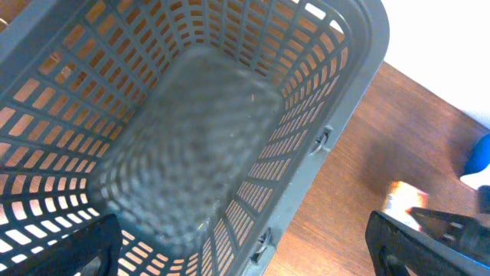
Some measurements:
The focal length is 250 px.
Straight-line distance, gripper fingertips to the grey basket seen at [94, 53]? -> The fingertips are 12.0 in from the grey basket seen at [94, 53].
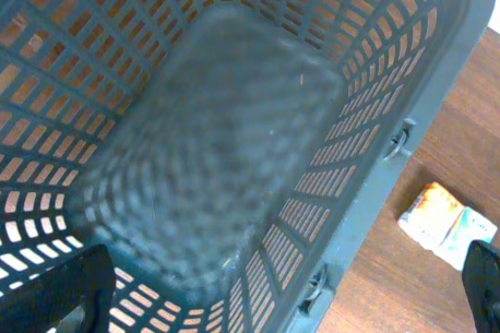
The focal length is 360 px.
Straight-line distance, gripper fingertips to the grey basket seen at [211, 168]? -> The fingertips are 15.0 in from the grey basket seen at [211, 168].
